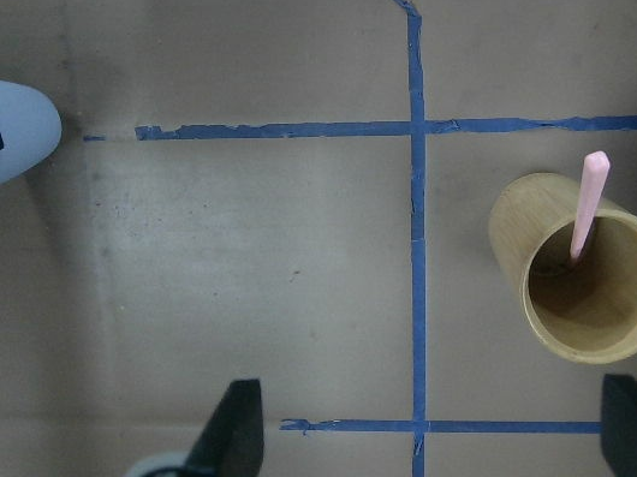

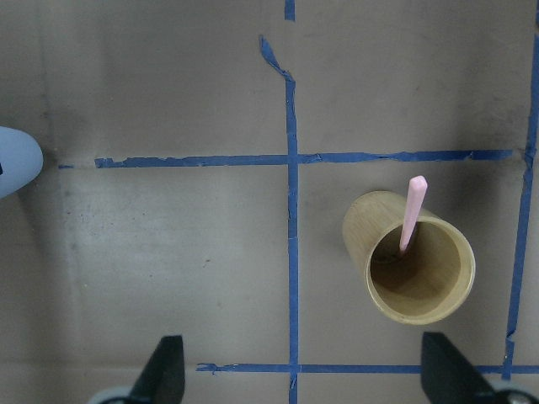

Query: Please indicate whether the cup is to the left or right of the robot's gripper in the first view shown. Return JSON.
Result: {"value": "right"}
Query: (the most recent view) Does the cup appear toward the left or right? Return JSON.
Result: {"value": "right"}
